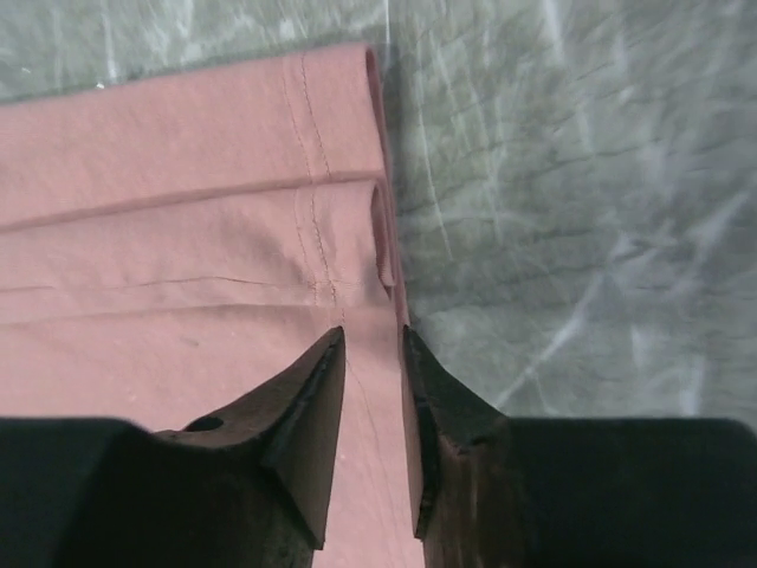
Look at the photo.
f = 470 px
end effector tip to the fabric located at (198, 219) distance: 7.2 centimeters
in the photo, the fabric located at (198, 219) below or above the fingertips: above
